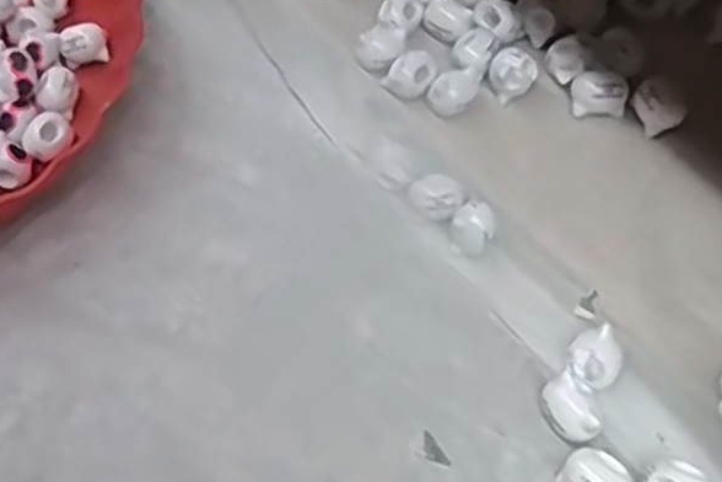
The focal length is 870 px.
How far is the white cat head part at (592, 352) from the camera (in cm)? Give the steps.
Endpoints: (585, 329), (608, 386)
True size ~ 2.5 cm
Size in the image = sqrt((608 - 585)**2 + (386 - 329)**2) = 61 px
Depth = focal length * true size / size in the image = 870 * 2.5 / 61 = 35.7 cm
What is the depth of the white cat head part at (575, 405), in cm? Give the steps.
Endpoints: (551, 378), (593, 438)
True size ~ 3.0 cm
Size in the image = sqrt((593 - 551)**2 + (438 - 378)**2) = 73 px
Depth = focal length * true size / size in the image = 870 * 3.0 / 73 = 35.8 cm
